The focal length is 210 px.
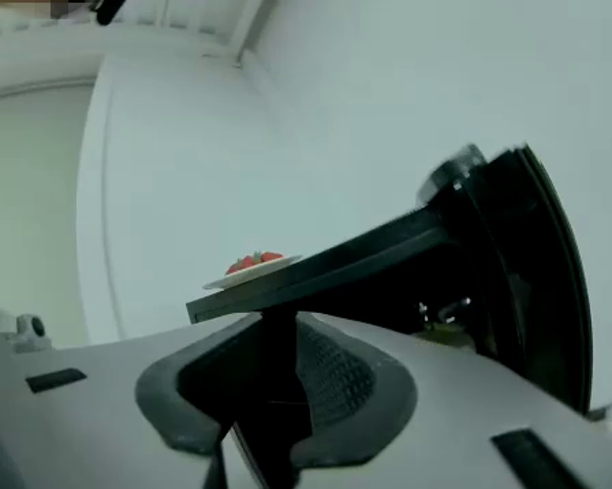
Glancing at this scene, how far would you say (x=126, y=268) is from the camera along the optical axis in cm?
55.2

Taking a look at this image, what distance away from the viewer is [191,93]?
36.33 inches

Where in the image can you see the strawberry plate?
[254, 271]

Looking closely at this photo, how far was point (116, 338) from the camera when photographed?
0.471 m

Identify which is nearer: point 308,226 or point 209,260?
point 209,260

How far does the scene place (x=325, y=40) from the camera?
77.4cm

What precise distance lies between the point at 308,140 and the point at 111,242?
103.9cm

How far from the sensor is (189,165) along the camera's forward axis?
2.583 ft

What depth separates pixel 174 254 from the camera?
2.155ft

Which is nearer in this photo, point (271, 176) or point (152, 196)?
point (152, 196)

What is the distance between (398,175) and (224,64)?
155.4cm

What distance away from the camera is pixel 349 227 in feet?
3.308

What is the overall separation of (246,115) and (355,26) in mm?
789

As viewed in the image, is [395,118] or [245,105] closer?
[395,118]

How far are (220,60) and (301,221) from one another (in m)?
1.491

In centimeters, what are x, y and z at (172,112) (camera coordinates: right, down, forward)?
(-69.4, -67.9, 81.7)

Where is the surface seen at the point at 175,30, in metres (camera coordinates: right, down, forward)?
(-0.960, -1.594, 0.879)

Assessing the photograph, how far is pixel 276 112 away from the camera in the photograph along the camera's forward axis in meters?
1.120
